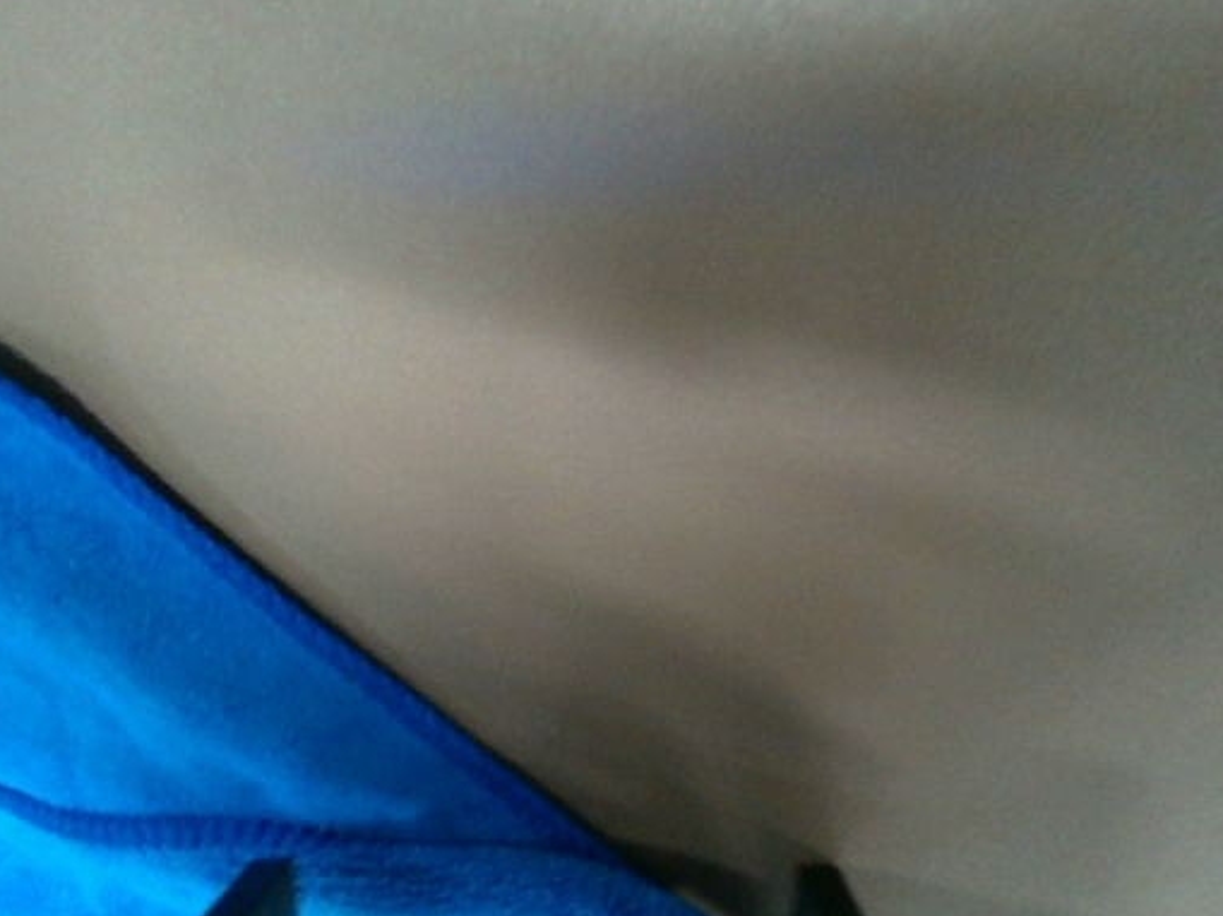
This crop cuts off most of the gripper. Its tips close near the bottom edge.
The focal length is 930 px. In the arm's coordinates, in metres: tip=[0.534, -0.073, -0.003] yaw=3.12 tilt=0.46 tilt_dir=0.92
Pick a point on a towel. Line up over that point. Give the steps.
Towel: pixel (97, 712)
Going straight down, the gripper lands at: (552, 892)
Offset right in the image ~ -0.079 m
Offset up in the image ~ 0.031 m
Image right, in the arm's axes = (cos(yaw), sin(yaw)) = (cos(3.12), sin(3.12)) = (-1.000, 0.022)
Image up, in the arm's axes = (-sin(yaw), cos(yaw)) = (-0.022, -1.000)
Move = offset right * image right + offset up * image up = -0.079 * (-1.000, 0.022) + 0.031 * (-0.022, -1.000) = (0.078, -0.033) m
New position = tip + move = (0.534, -0.073) + (0.078, -0.033) = (0.612, -0.106) m
Length of the move = sqrt(0.078**2 + (-0.033)**2) = 0.085 m
Lined up before the move (within 0.02 m)? 0.085 >= 0.02, so no
